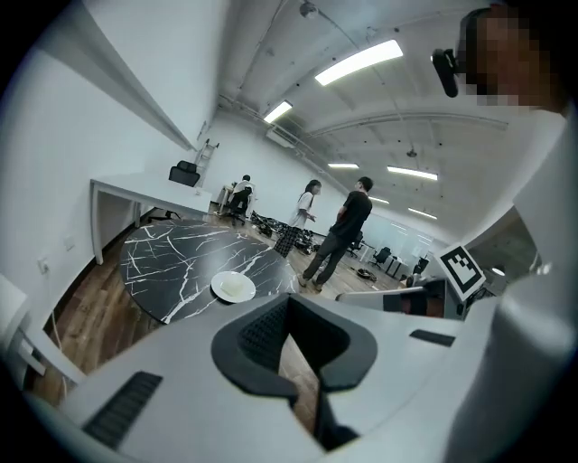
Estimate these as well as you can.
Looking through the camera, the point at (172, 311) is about 0.24 m away.
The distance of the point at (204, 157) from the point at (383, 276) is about 7.22 m.
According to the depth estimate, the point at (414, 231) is 4.50 m from the camera.
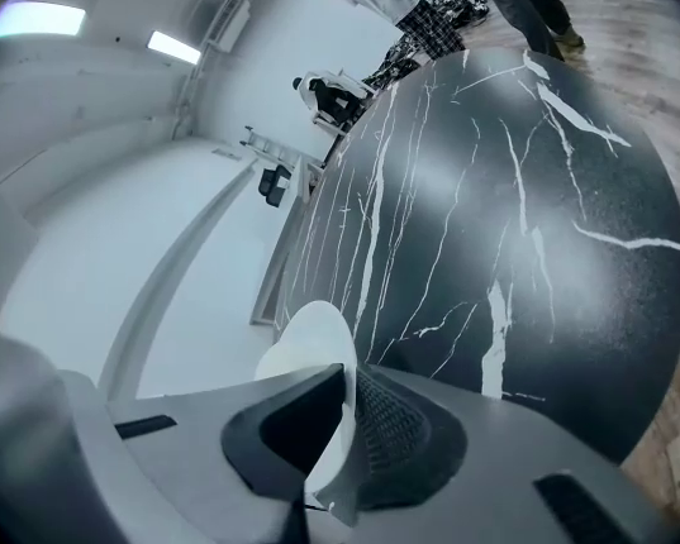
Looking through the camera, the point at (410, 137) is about 0.21 m away.
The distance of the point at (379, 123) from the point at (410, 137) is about 0.15 m.
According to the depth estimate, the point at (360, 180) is 0.31 m from the camera.
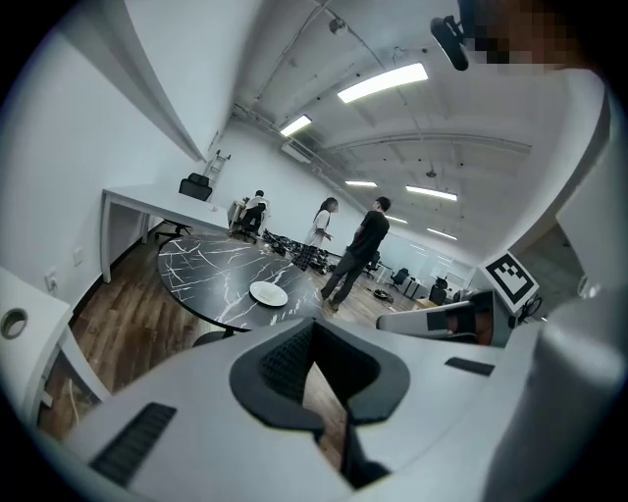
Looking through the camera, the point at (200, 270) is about 0.48 m away.
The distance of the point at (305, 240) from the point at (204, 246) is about 1.87 m.
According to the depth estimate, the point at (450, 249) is 4.76 m from the camera.
